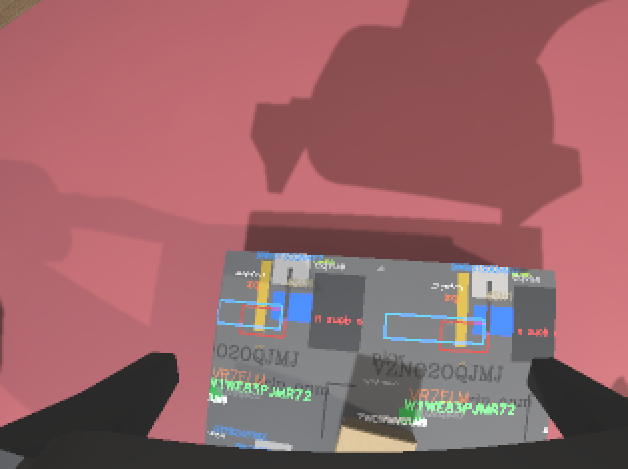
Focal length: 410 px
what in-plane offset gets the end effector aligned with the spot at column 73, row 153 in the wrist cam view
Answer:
17.2 cm to the left and 6.8 cm up, then it's aligned.
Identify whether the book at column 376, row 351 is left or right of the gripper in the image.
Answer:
My answer: right.
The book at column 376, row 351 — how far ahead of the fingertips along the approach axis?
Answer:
Around 4.3 cm forward.
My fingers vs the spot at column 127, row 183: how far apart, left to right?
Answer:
12.1 cm to the left or so.
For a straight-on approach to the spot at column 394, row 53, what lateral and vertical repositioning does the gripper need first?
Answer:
Move 2.8 cm to the right and 11.8 cm up.
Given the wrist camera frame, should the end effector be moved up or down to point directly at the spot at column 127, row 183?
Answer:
Up in the wrist-cam view.
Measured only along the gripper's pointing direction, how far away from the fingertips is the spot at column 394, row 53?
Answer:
Estimated 13.4 cm.
